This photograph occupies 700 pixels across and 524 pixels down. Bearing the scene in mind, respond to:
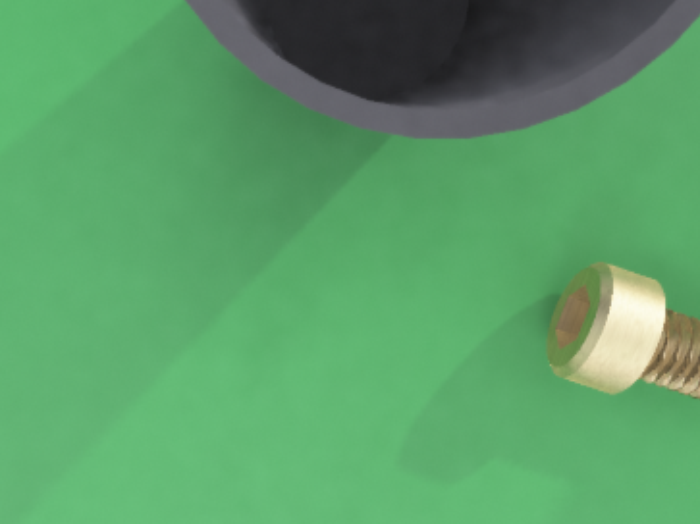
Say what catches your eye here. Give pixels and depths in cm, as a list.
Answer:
- bolt (668, 349): 16.7 cm

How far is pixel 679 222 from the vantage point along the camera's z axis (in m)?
0.18

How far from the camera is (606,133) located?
0.594 feet

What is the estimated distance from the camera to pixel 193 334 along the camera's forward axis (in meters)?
0.18

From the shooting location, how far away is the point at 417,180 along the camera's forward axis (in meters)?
0.18

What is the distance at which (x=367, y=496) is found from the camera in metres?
0.18
